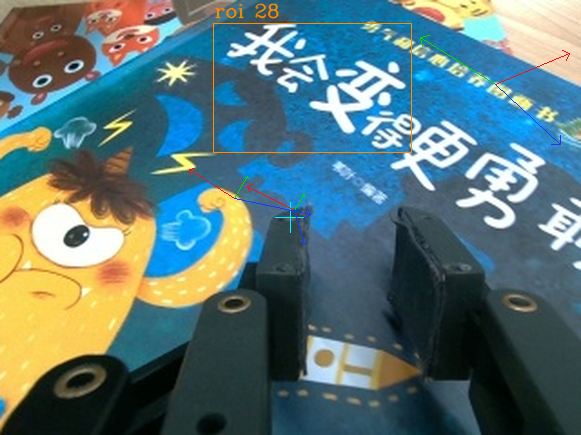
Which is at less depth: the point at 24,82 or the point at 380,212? The point at 380,212
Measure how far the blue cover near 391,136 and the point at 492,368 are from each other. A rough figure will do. 9 cm
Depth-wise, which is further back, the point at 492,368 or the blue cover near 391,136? The blue cover near 391,136
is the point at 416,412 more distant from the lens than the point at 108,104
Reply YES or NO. NO
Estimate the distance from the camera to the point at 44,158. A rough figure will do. 16 cm
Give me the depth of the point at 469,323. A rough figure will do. 7 cm
